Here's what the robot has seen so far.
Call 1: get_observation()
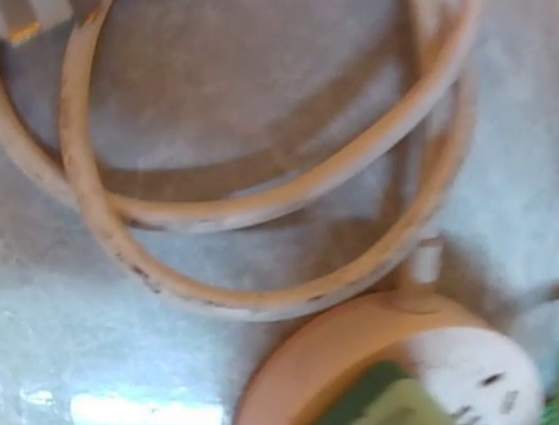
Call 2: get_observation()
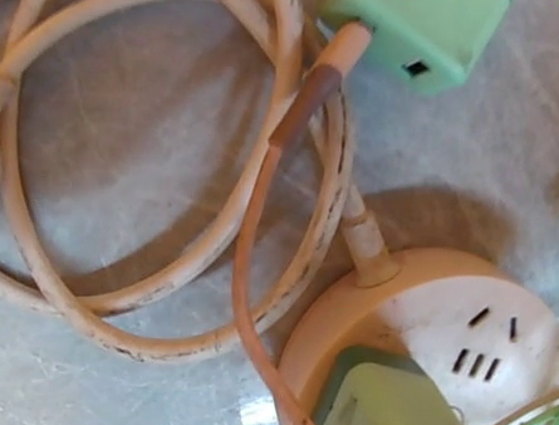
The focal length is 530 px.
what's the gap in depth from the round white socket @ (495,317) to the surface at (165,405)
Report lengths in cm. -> I'd say 2.5 centimeters.
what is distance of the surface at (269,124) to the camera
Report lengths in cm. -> It's about 14.4 centimeters away.
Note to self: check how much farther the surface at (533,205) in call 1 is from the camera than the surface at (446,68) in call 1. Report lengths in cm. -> Close to 3.3 centimeters.
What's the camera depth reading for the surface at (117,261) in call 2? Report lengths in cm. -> Depth: 15.7 centimeters.
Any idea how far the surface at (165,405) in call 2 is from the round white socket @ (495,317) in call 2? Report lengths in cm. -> Around 11.1 centimeters.
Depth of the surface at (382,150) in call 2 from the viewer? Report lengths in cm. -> 15.9 centimeters or so.
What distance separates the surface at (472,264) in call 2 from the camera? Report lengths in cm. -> Maybe 15.0 centimeters.
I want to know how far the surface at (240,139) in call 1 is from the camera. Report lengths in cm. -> The camera is 13.6 centimeters from the surface at (240,139) in call 1.
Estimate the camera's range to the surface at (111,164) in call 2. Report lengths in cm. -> 15.1 centimeters from the camera.
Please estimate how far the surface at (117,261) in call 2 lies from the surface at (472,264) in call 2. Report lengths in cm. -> I get 10.7 centimeters.
